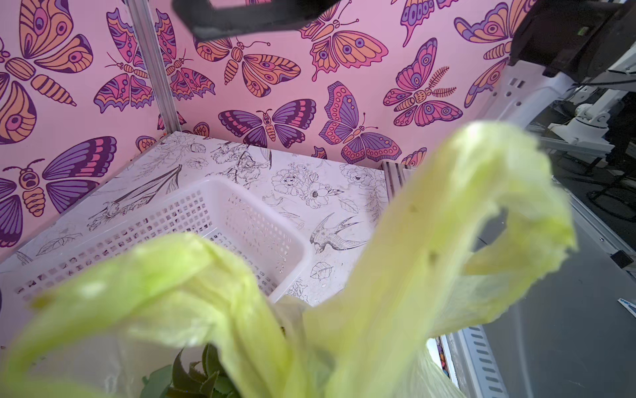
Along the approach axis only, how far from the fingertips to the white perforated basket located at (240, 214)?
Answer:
approximately 31.0 cm
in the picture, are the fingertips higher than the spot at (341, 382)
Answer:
yes
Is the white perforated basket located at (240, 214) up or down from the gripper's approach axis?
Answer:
down
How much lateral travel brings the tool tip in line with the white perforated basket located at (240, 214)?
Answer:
left by 13.1 cm
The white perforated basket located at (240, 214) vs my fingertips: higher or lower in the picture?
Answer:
higher
